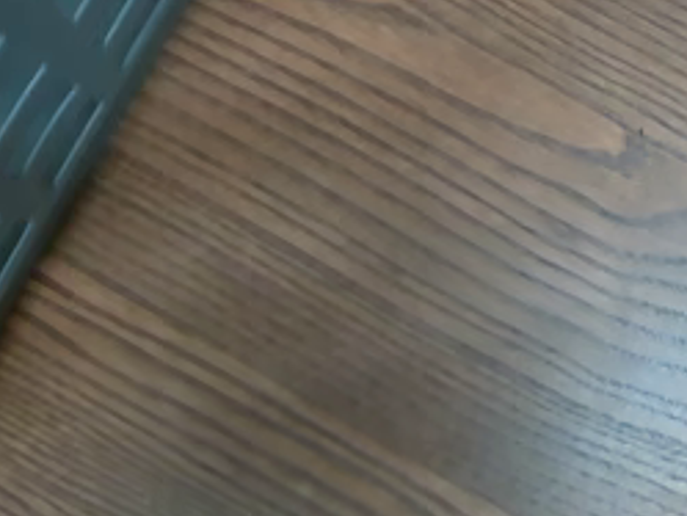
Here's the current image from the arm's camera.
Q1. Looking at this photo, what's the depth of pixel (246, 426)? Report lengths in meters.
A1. 0.283 meters

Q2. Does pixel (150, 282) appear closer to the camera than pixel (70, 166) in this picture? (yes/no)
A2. no

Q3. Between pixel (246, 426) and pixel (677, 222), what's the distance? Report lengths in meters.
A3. 0.149 meters

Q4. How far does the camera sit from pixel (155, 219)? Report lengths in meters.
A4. 0.292 meters

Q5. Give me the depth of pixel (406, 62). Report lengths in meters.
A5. 0.287 meters

